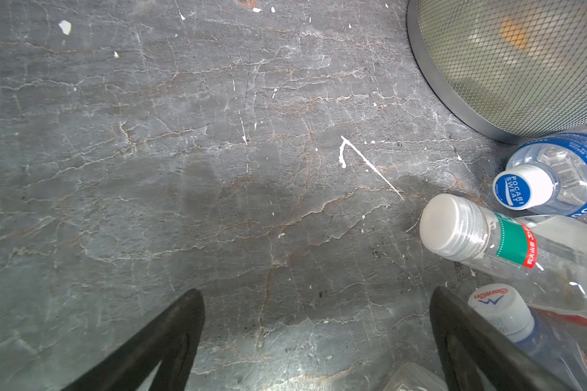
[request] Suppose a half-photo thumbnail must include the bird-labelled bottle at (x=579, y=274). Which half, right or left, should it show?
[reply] Right.
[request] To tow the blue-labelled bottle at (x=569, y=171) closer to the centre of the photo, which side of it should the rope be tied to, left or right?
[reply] Left.
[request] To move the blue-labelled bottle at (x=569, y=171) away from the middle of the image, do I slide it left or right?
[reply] Right.
